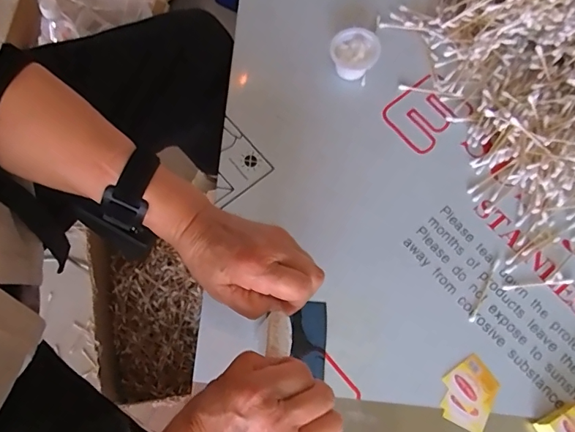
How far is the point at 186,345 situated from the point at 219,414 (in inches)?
21.16

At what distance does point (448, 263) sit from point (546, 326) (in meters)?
0.113

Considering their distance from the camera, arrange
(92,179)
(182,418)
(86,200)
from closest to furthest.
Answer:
(182,418), (92,179), (86,200)

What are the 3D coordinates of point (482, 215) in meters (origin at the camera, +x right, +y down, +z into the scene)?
(0.203, 0.004, 0.504)

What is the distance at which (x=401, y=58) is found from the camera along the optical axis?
55.8 centimetres

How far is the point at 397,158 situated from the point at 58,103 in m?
0.348

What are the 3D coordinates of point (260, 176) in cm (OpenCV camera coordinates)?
(-3.3, -3.9, 48.7)

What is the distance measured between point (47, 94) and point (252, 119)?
234 millimetres

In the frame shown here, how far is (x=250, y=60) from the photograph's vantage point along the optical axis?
0.543 metres

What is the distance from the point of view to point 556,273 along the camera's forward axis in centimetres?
48.5

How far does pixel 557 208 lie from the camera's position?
508 millimetres

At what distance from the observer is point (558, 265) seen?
0.491 m

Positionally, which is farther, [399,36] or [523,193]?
[399,36]

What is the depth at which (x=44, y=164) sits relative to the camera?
0.317 m

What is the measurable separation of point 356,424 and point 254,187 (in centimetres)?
25.8

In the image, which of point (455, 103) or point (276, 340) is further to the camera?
point (455, 103)

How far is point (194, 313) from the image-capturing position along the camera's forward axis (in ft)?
2.605

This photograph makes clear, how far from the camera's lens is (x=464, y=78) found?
1.862 feet

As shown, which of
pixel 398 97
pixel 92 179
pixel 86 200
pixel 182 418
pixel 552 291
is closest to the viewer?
pixel 182 418

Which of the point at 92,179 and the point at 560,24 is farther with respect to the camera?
the point at 560,24

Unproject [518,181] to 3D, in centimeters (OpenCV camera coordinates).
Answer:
(24.1, -3.1, 51.3)

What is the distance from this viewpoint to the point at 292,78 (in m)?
0.545

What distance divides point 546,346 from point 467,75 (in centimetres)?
31.4
